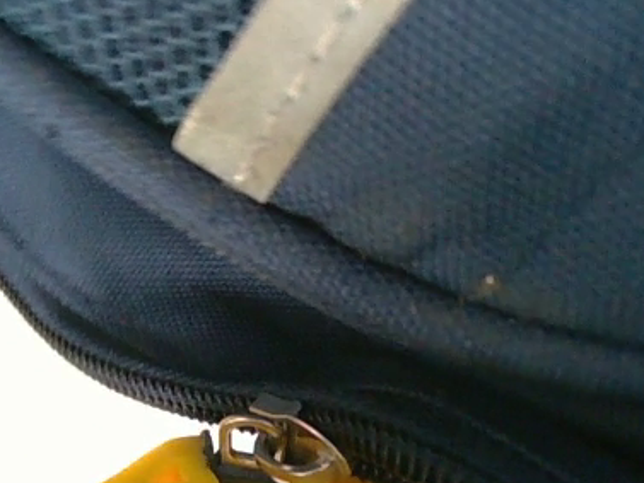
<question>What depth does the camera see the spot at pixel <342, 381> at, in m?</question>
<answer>0.083</answer>
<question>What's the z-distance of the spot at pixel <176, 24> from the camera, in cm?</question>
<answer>7.2</answer>
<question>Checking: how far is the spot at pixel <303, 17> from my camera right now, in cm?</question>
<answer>7.0</answer>
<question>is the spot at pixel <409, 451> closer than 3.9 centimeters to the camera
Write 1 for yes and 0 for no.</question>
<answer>0</answer>
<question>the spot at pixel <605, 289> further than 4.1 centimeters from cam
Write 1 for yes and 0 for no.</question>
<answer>1</answer>
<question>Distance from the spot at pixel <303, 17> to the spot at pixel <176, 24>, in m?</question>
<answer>0.014</answer>
